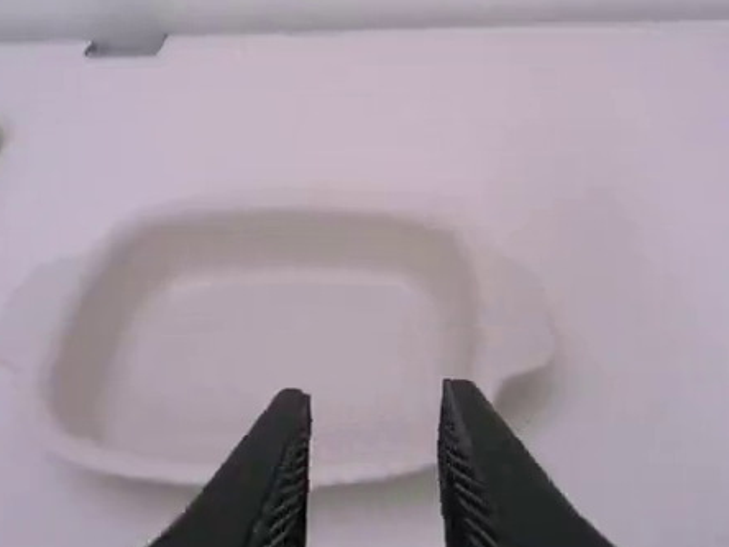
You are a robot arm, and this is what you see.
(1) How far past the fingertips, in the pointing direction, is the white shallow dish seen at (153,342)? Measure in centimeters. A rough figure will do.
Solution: 18 centimeters
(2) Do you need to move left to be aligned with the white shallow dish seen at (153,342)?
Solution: yes
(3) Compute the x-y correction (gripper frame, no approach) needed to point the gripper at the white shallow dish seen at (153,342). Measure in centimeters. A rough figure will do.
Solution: left by 11 centimeters, down by 13 centimeters
